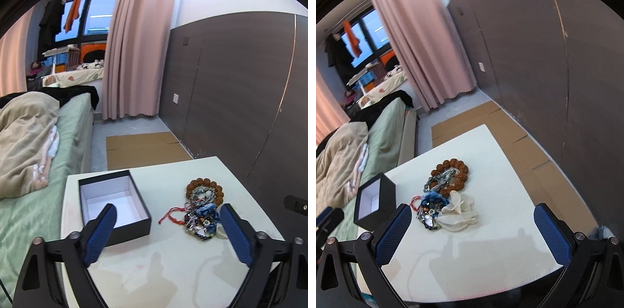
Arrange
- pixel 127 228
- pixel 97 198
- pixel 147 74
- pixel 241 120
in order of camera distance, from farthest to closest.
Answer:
pixel 147 74, pixel 241 120, pixel 97 198, pixel 127 228

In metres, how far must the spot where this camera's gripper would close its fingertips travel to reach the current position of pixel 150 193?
0.19

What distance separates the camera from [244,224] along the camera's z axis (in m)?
0.07

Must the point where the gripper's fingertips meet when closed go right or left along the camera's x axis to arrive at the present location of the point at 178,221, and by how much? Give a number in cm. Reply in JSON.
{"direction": "right", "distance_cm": 3.4}

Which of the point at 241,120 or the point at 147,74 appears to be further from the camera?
the point at 147,74

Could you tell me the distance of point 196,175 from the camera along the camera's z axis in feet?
1.20

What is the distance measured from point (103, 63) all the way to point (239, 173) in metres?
1.67

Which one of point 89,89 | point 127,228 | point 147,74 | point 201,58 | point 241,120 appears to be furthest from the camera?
point 147,74

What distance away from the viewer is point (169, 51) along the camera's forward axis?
1.36 metres

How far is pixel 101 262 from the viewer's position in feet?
0.58

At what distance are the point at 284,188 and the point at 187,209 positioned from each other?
0.54 m

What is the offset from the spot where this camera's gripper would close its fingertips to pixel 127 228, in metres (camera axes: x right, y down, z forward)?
(-0.052, 0.061, 0.061)

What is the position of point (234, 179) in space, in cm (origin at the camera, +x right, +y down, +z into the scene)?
(22.1, 6.8, 35.3)

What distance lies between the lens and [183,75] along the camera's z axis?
1.18 metres

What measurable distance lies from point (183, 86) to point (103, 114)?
917mm

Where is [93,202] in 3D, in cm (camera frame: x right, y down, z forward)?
(-12.7, 9.6, 27.1)

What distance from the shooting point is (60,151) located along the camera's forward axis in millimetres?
423

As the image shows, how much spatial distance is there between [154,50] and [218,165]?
1.47 m

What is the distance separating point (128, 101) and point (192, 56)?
0.88 meters

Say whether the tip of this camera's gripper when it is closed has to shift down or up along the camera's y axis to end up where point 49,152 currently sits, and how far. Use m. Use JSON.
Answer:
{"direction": "up", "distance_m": 0.056}

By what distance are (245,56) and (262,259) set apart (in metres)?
0.89

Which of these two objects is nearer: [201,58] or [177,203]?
[177,203]

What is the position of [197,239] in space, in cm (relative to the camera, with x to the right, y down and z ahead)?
(7.6, 15.4, 22.3)

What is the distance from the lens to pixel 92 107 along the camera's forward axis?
1254mm

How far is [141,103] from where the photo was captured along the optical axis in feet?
5.46

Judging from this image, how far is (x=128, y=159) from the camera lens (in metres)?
1.12

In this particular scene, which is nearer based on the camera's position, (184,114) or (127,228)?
(127,228)
